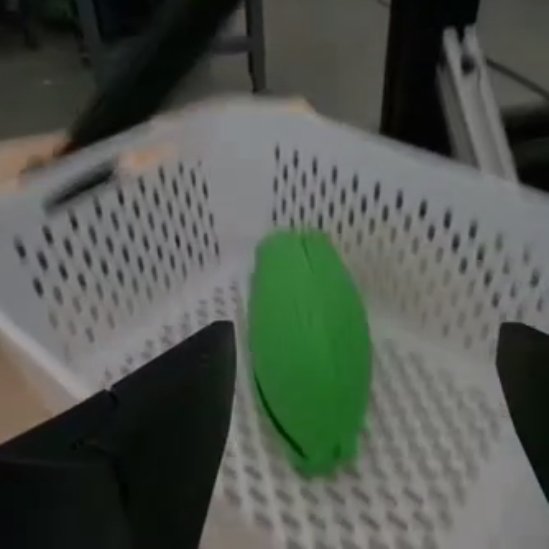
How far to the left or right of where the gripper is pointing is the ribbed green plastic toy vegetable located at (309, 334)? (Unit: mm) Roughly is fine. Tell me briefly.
About 14mm left, I think.

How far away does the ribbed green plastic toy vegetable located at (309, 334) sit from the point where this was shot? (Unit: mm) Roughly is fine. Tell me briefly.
It's 190mm away.

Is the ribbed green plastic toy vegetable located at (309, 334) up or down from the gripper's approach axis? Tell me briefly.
Go down.

